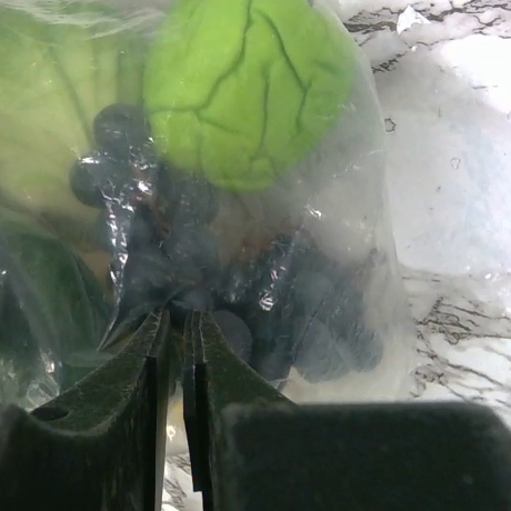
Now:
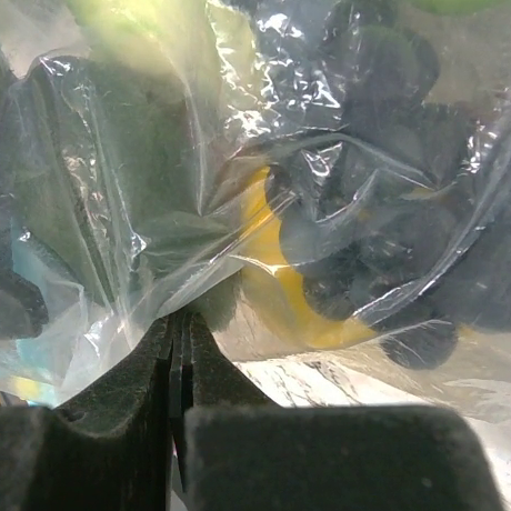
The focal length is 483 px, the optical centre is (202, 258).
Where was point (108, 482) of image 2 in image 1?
on the gripper
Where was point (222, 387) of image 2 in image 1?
on the gripper
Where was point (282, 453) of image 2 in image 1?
on the gripper
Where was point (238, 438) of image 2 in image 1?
on the gripper
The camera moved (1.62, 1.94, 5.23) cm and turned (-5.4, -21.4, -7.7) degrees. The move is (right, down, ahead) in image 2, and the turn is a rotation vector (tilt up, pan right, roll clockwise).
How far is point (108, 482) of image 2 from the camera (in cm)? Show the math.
Same point in image 1: it moves with the camera, so can't triangulate
Depth ~ 5.1 cm
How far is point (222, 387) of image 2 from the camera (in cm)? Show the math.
Same point in image 1: it moves with the camera, so can't triangulate
Depth ~ 8.6 cm
